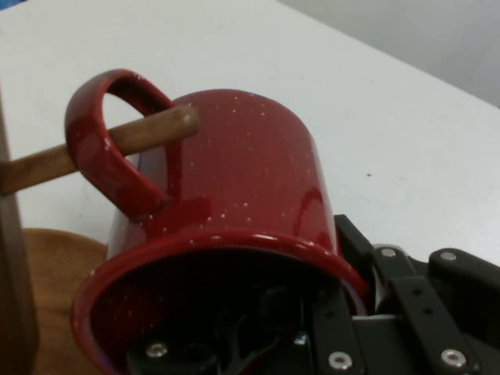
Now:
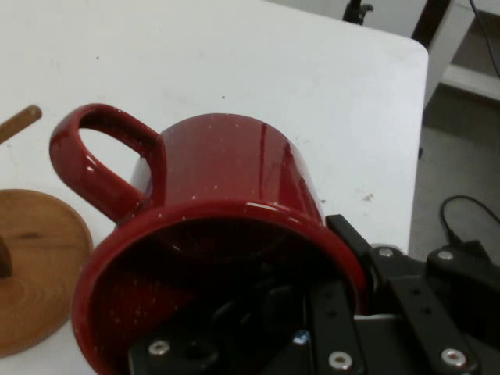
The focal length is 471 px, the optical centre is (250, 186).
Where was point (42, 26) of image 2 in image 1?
[160, 33]
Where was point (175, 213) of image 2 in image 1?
moved
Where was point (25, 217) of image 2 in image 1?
[80, 277]
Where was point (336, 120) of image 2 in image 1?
out of view
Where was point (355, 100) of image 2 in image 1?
out of view
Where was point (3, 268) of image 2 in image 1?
[22, 362]
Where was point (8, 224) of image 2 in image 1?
[51, 282]
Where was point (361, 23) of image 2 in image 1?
out of view
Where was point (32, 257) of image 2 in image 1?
[73, 349]
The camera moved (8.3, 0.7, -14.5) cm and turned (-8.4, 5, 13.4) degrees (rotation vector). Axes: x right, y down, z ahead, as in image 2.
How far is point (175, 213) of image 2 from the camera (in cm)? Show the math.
In image 1: it moved, so can't triangulate
Estimated depth ≈ 12.7 cm
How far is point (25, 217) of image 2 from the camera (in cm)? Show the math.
In image 1: (80, 277)
Lens distortion: small
With the camera's turn undone = (80, 277) rotated by (8.4, -5, -13.4) degrees = (55, 251)
Parallax in y = 251 - 217 = 34 px
Pixels from centre = 251 - 186 = 65 px
Depth = (focal length * move down - pixels from centre * move ahead) / parallax = (471 * 0.7 - 65 * (-14.5)) / 34 = (329.7 - (-942.5)) / 34 = 1272.2 / 34 = 37.4 cm
